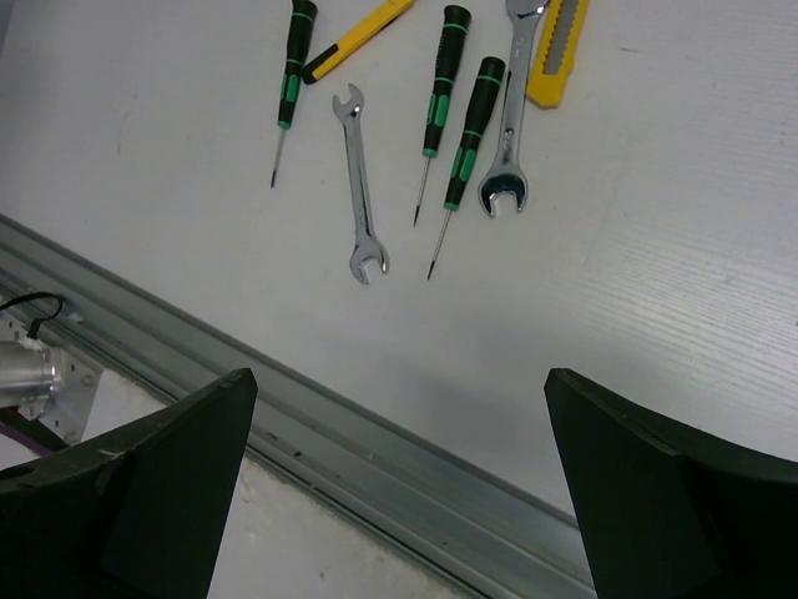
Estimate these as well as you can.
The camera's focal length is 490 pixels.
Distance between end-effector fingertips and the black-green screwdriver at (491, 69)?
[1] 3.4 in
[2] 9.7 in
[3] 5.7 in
2
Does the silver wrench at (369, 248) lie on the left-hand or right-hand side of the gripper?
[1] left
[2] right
1
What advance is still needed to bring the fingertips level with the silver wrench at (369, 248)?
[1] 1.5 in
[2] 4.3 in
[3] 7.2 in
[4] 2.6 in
3
